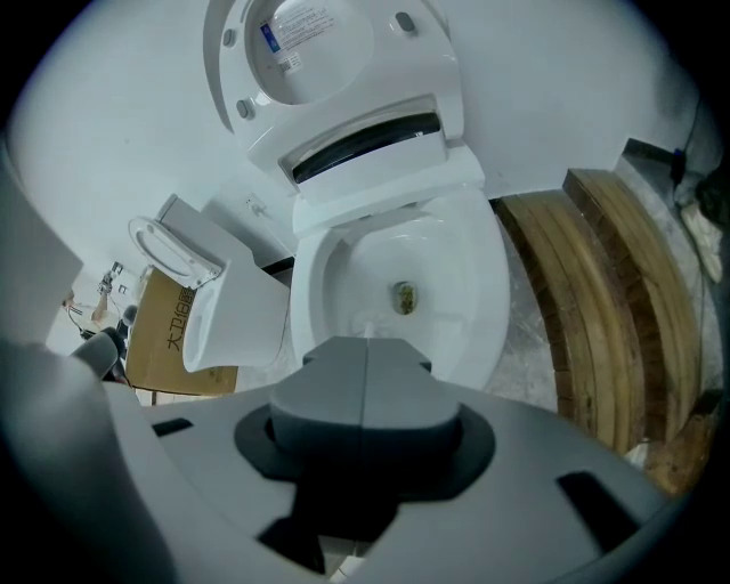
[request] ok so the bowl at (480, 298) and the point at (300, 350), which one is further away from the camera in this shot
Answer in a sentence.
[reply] Of the bowl at (480, 298) and the point at (300, 350), the more distant from the viewpoint is the point at (300, 350).
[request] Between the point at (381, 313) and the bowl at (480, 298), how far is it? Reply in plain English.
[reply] Straight-line distance, the bowl at (480, 298) to the point at (381, 313): 0.275 meters.
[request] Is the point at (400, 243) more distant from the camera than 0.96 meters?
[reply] no
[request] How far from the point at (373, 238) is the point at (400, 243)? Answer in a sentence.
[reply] The direct distance between the point at (400, 243) and the point at (373, 238) works out to 0.073 meters.
